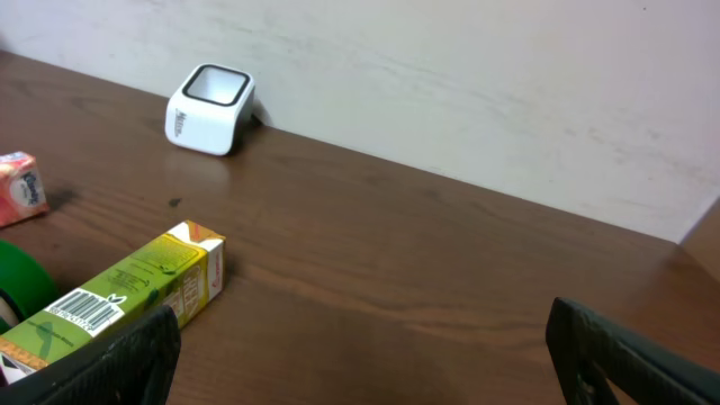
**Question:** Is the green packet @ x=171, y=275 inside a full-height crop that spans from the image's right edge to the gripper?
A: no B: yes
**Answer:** A

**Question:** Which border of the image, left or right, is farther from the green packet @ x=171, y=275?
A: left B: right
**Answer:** B

